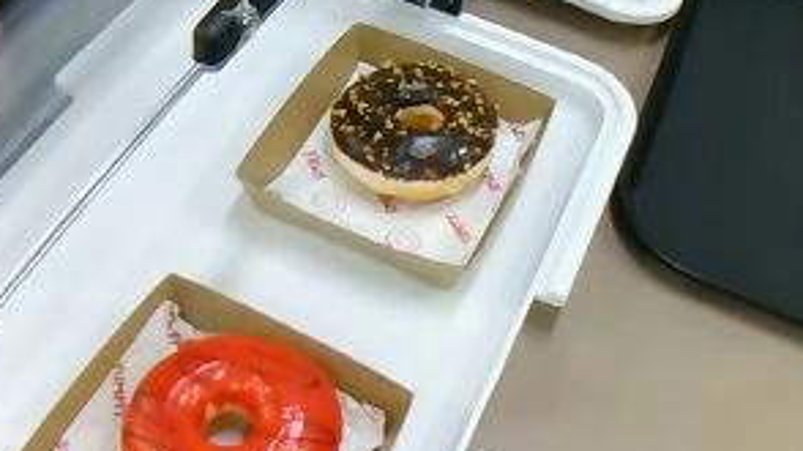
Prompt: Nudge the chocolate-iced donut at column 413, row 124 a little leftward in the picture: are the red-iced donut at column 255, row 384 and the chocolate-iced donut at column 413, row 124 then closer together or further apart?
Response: closer together

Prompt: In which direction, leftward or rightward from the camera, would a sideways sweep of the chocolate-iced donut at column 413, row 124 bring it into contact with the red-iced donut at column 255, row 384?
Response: leftward

